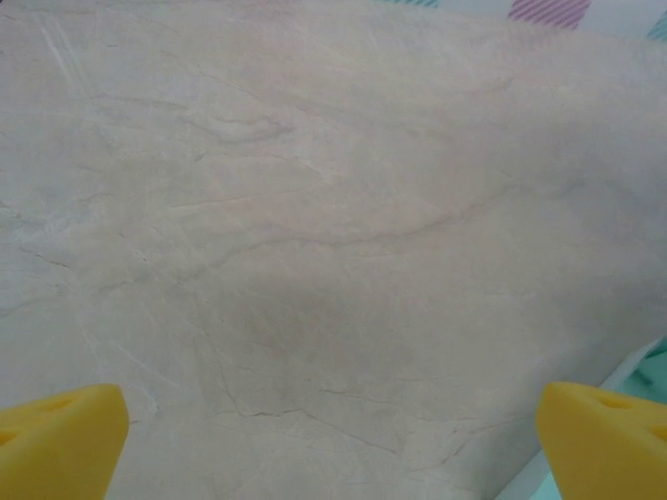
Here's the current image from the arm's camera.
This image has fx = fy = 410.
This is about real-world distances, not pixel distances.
Question: Straight-line distance, the spot at 49,157 to the spot at 264,16? A rough figure will do. Write numbers in words.
Answer: twenty-seven centimetres

Question: From where the camera stands, is the spot at 49,157 or the spot at 442,479 closer?
Answer: the spot at 442,479

Question: What's the straight distance from the spot at 214,244 over to the spot at 231,69? A rough figure will do. Write numbers in words.
Answer: twenty centimetres

Question: How far is it from the spot at 518,219 over to the spot at 93,430? A rough figure will do. Write numbers in words.
Answer: thirty-two centimetres

Question: Depth reading at the spot at 214,244? A rough figure will do. Write numbers in words.
Answer: twenty-nine centimetres

